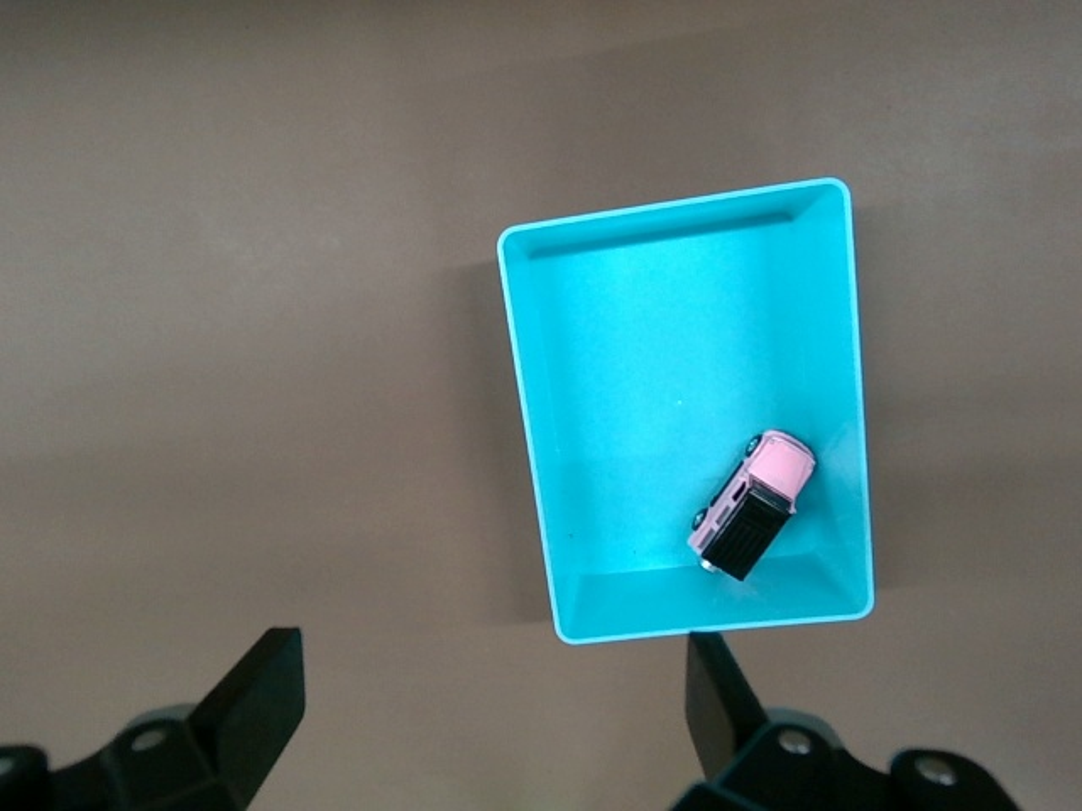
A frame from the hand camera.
If someone looks at this photo as it is, which side, left or right, should they search for the pink jeep toy?
Answer: right
Which image half, right or left, should the arm drop a lid in so it shares a side with the pink jeep toy?
Answer: right
